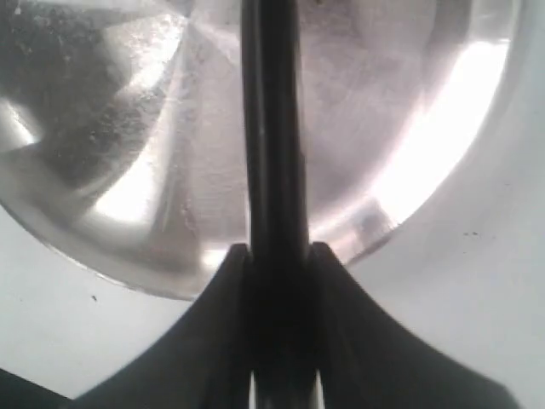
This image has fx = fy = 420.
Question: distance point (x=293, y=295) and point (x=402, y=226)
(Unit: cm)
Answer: Approximately 11.1 centimetres

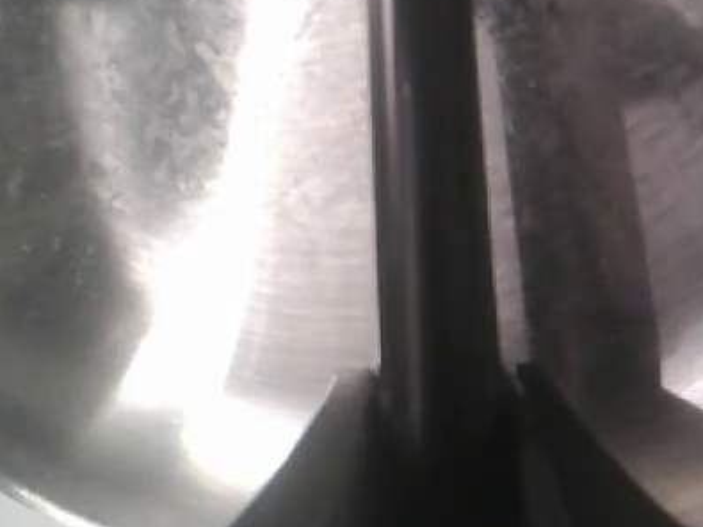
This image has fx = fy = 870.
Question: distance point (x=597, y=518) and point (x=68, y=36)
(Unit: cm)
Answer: Approximately 12.3 centimetres

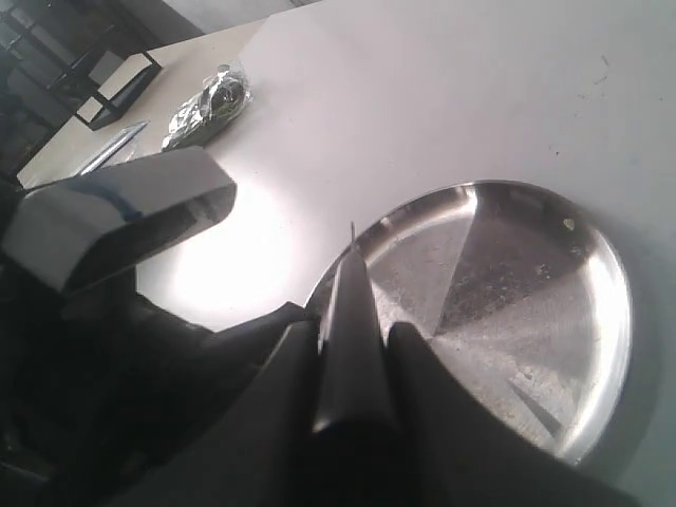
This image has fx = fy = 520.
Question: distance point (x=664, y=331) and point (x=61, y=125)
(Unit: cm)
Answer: Approximately 271.6 centimetres

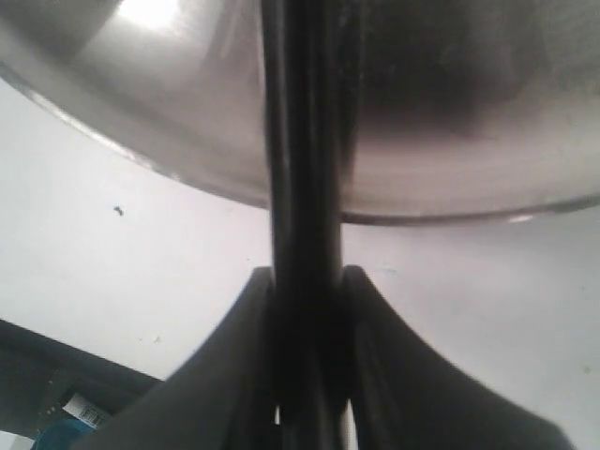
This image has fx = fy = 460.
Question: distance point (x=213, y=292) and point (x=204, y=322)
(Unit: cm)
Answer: Approximately 1.5 centimetres

